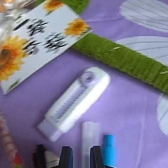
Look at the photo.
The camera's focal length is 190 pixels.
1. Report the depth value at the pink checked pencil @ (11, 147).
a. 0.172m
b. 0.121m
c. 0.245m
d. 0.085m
a.
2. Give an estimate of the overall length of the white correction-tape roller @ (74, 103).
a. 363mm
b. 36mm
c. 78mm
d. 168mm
c.
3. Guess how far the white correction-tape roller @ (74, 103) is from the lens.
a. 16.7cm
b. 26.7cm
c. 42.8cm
a.
